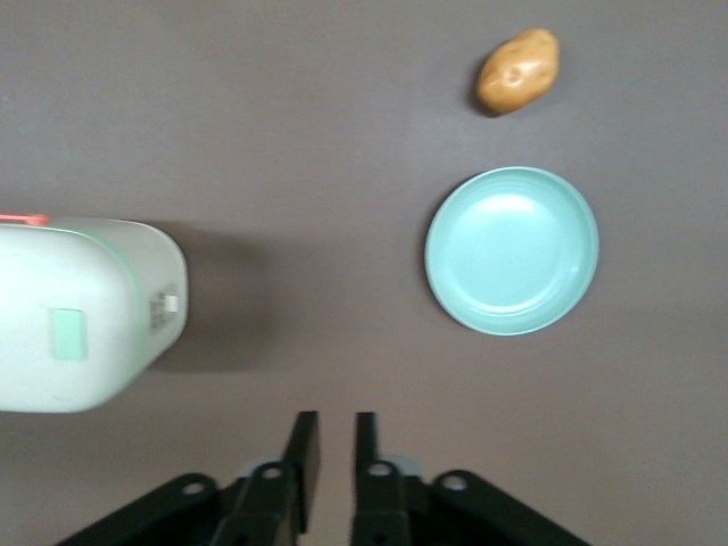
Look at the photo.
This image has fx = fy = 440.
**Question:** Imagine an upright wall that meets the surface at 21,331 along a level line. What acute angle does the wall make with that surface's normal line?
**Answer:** 1°.

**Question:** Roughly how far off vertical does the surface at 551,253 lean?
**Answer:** 87°.

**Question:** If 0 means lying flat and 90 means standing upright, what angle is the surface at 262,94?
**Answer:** 0°.

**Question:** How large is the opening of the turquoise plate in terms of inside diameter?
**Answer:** 0.188 metres.

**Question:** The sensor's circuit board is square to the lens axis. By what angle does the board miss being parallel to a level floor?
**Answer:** 11°.

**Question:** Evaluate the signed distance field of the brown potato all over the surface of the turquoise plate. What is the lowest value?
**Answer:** 0.058 metres.

